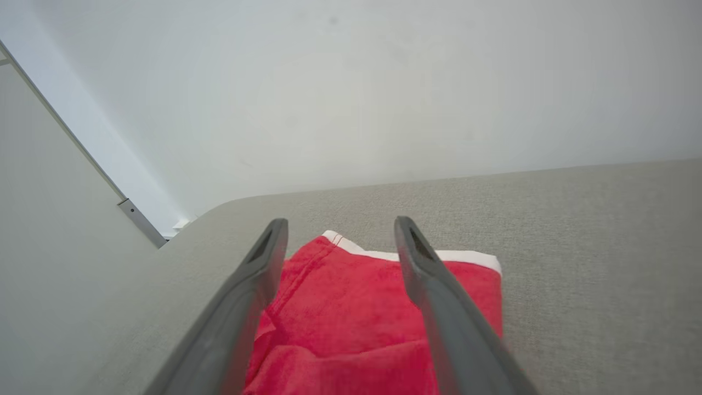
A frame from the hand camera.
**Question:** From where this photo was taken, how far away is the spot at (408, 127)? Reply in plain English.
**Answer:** The depth is 50.4 cm.

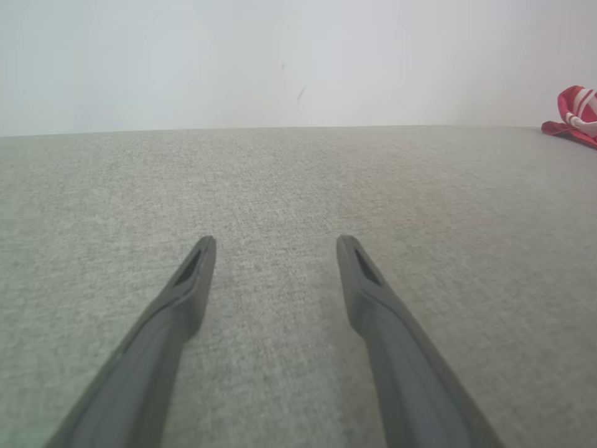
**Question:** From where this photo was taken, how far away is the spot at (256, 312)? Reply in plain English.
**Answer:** The depth is 9.8 cm.

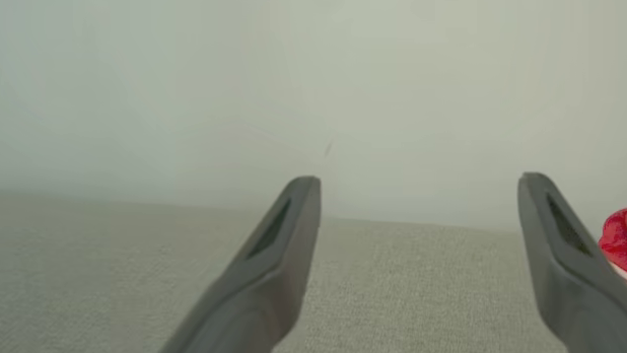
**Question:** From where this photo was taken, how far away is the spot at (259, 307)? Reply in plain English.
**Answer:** The depth is 8.8 cm.

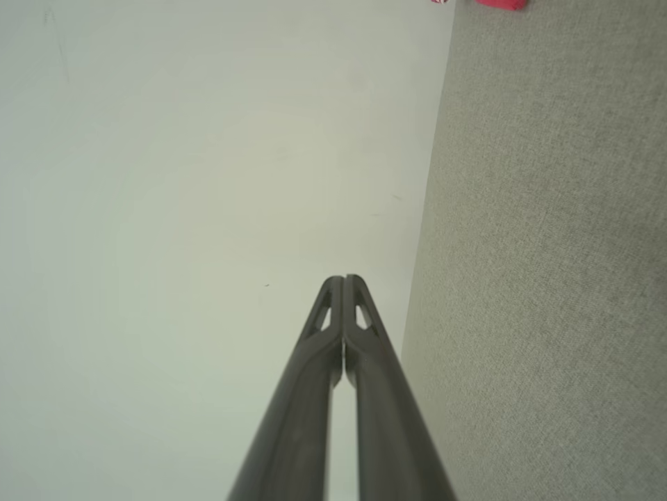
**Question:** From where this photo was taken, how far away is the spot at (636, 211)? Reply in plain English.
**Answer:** The depth is 13.1 cm.

